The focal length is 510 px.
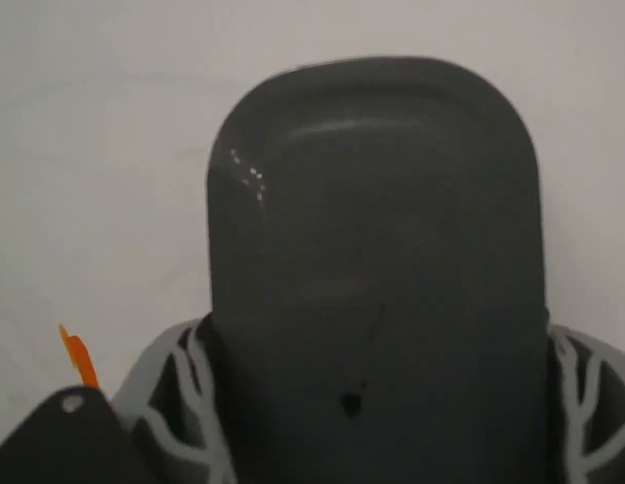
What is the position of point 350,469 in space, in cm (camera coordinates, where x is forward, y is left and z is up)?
(9.7, -0.7, -4.3)

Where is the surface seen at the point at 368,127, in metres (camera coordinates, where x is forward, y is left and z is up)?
(0.085, -0.009, 0.020)

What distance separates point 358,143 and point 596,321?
5.5 centimetres

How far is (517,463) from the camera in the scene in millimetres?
91

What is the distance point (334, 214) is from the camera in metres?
0.089

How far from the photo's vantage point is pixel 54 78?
10.2cm

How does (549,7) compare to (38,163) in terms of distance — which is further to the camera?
(38,163)

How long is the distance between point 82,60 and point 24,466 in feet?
0.242

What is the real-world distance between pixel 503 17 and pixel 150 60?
6.8 centimetres

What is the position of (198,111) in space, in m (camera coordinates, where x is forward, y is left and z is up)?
(0.097, 0.022, 0.025)

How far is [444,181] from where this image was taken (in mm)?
83

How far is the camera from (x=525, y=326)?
0.086 m

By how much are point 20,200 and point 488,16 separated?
0.330 feet

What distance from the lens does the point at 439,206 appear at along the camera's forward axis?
0.277 ft

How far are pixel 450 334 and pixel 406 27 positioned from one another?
57 mm

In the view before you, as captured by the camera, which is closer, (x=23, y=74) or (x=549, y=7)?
(x=549, y=7)

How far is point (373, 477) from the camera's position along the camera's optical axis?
96 millimetres

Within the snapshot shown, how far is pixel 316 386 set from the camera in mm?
97

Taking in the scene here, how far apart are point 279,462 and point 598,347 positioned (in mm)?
65

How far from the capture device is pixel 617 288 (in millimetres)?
86
